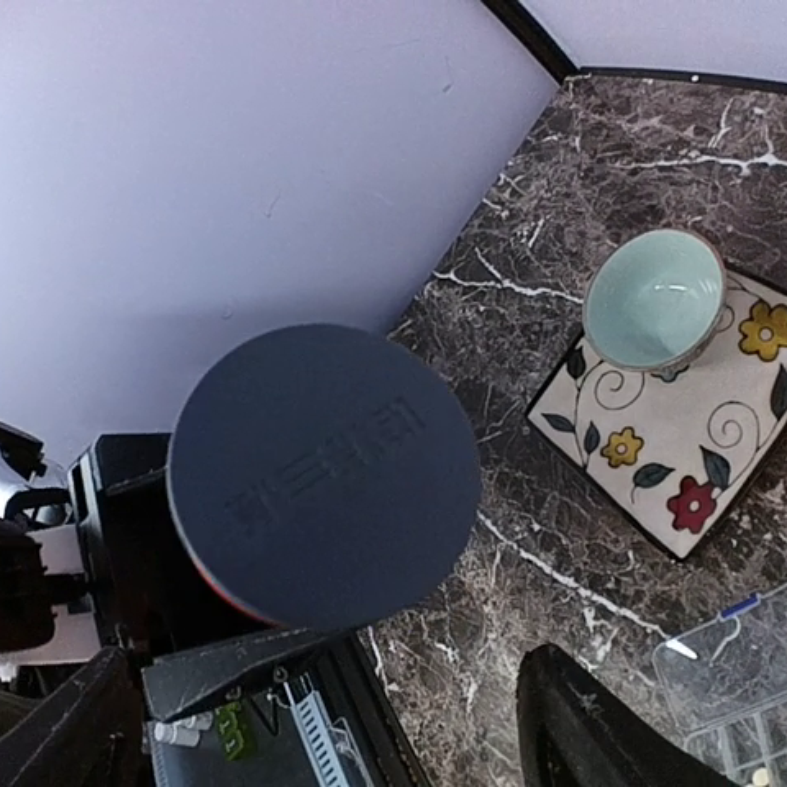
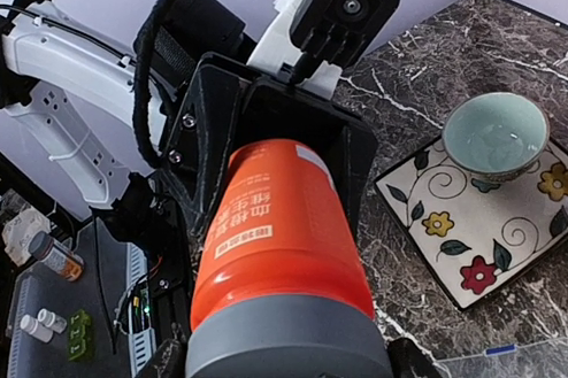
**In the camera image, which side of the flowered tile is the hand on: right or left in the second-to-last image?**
left

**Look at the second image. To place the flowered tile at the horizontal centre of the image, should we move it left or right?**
left

